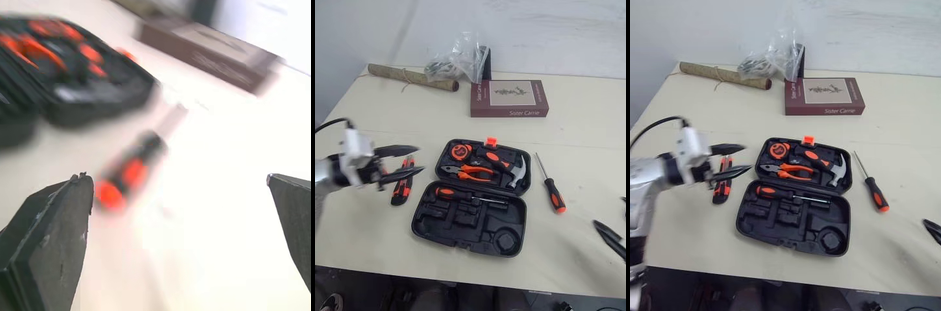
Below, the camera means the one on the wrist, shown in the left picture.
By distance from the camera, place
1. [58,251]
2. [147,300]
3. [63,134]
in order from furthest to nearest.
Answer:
[63,134], [147,300], [58,251]

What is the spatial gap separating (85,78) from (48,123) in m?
0.073

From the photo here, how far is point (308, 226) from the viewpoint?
2.90 inches

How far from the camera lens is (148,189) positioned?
8.09 inches

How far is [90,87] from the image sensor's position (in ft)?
0.893

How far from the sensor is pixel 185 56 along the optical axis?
489 millimetres

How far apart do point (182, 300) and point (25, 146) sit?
0.553 feet

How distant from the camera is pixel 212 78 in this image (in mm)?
433

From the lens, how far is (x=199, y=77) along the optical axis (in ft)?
1.379

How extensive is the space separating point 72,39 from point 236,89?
0.259 meters

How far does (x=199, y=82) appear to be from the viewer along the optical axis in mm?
403

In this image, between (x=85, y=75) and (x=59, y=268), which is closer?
(x=59, y=268)

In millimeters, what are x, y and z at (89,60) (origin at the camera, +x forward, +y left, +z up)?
(319, 83, 118)

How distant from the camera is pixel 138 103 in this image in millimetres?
294

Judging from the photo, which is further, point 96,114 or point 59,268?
point 96,114

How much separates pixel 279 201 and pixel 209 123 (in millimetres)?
222

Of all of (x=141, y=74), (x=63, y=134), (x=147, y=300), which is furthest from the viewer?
(x=141, y=74)

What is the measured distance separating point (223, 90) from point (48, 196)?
375mm

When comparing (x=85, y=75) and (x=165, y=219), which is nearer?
(x=165, y=219)

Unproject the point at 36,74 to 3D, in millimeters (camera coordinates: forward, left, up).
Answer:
(265, 123, 84)

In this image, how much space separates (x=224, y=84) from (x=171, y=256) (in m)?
0.334

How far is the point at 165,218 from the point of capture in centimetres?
18.7

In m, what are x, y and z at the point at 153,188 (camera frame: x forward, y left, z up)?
(0.207, 0.002, -0.027)
